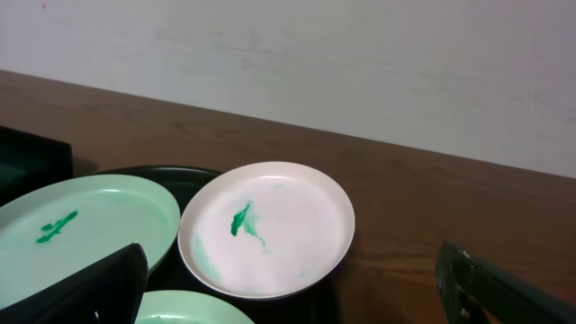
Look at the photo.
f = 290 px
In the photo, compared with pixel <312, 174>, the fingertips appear lower.
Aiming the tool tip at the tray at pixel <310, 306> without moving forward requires 2.2 cm to the right and 15.5 cm down.
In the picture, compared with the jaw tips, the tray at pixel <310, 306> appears lower.
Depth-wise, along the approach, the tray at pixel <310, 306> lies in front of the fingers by 11.1 cm.
